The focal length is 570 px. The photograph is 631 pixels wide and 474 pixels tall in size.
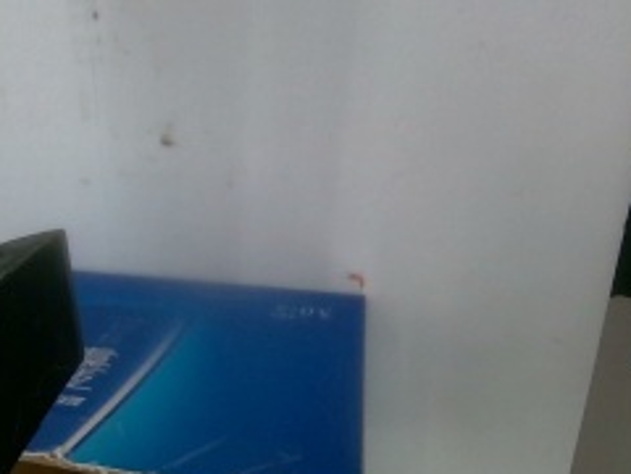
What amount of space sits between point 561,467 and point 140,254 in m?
0.30

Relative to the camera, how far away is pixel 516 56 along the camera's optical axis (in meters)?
0.29

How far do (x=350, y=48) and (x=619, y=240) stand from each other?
183 millimetres

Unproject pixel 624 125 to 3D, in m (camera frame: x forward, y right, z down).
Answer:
(0.300, 0.161, -0.058)

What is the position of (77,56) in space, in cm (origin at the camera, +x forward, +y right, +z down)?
(31.0, -13.1, -9.9)

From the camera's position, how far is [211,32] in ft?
0.98

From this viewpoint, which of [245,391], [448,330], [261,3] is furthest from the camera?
[448,330]

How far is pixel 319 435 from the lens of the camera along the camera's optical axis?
22.2 centimetres

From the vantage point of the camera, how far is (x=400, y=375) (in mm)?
362

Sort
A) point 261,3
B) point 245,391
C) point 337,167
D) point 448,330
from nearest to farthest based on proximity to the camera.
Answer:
1. point 245,391
2. point 261,3
3. point 337,167
4. point 448,330

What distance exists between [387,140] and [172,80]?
123mm

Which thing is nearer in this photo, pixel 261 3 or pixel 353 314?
pixel 261 3

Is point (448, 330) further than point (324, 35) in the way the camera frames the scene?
Yes

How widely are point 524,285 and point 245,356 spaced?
16.9 centimetres

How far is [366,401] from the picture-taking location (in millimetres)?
370

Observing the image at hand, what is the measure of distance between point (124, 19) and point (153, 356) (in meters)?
0.18

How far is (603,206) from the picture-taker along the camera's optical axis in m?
0.32

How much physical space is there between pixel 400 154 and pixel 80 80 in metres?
0.18

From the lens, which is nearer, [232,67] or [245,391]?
[245,391]

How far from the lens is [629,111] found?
0.975 feet

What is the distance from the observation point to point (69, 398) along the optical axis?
23.3 centimetres

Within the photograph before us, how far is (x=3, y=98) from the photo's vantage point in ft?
1.05

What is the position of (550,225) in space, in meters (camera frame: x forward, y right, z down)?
(0.321, 0.131, -0.007)
